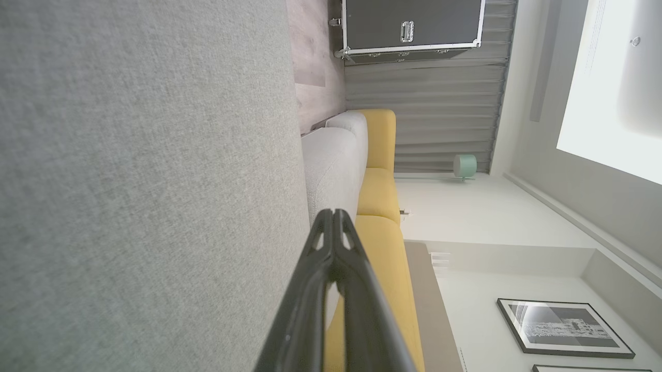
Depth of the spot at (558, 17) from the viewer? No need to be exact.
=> 2.5 metres.
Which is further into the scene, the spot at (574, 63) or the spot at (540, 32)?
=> The spot at (540, 32).
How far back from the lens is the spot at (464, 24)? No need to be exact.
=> 2.0 metres.
